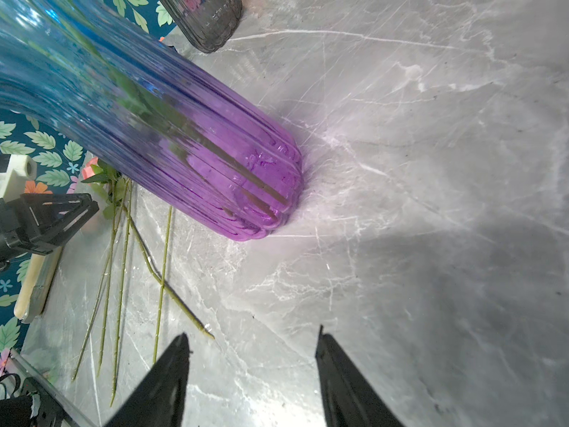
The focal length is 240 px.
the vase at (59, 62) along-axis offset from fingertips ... 8 cm
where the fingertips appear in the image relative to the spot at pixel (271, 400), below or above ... above
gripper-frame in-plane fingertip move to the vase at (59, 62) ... 10 cm left / 9 cm up
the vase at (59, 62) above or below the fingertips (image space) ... above
